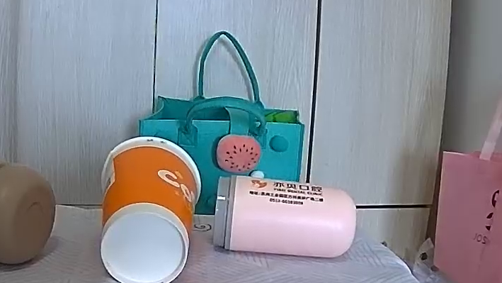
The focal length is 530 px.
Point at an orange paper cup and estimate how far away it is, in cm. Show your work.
Pixel: (151, 180)
Edges: (102, 212), (192, 214)
Size in pixels = √((192 − 102)² + (214 − 212)²) = 90 px
True size ≈ 6.3 cm
Depth = focal length × true size ÷ size in pixels = 530 × 6.3 ÷ 90 = 37.1 cm
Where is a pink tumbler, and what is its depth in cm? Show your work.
Pixel: (262, 215)
Edges: (214, 211), (356, 223)
Size in pixels = √((356 − 214)² + (223 − 211)²) = 143 px
True size ≈ 11.2 cm
Depth = focal length × true size ÷ size in pixels = 530 × 11.2 ÷ 143 = 41.5 cm
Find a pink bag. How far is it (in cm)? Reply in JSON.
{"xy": [493, 202], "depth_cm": 86.9}
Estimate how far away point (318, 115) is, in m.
1.125
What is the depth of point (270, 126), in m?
0.896
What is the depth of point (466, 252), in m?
0.940
